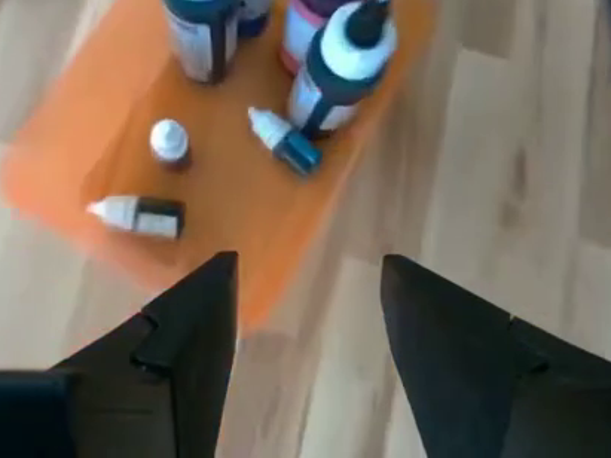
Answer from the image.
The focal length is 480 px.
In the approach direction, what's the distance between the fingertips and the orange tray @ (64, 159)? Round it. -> 17 centimeters or so.
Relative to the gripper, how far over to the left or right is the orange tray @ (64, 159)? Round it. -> Estimate: 13 centimeters to the left.
